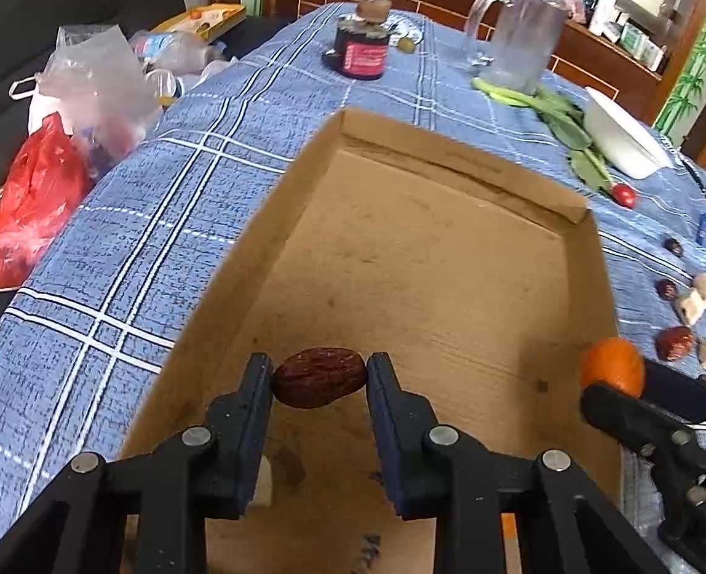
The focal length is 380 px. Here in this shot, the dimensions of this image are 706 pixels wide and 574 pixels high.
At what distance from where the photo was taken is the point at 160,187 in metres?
0.214

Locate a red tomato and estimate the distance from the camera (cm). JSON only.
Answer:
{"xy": [624, 194], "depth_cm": 30.5}

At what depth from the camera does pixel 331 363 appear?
0.390 feet

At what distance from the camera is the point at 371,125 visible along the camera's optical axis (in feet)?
0.822

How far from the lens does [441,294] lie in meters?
0.215

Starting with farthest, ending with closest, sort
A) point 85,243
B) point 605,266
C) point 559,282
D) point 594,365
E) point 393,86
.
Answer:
point 393,86, point 559,282, point 605,266, point 85,243, point 594,365

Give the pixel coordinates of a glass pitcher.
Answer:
(524,34)

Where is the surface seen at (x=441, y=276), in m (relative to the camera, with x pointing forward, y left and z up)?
(0.223, -0.053, 0.006)

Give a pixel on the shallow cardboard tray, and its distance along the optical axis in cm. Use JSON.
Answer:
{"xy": [419, 243], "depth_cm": 23.4}

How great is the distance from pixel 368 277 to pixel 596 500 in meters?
0.169

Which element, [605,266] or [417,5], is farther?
[417,5]

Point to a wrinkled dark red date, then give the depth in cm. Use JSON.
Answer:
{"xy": [321, 375], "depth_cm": 11.7}

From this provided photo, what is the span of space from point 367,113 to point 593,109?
31.2 cm

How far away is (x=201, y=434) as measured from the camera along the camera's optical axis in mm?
77

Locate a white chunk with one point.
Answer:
(263, 478)

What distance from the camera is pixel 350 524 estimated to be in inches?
5.47

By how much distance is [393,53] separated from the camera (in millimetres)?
414

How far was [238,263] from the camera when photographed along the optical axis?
0.553ft

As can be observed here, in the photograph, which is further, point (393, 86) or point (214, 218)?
point (393, 86)

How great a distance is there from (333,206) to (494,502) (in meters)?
0.206

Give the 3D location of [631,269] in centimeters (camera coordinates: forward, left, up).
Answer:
(27.1, -25.0, 1.1)

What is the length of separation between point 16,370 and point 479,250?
0.282 meters

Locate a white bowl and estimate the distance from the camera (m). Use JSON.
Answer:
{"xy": [623, 138], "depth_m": 0.326}
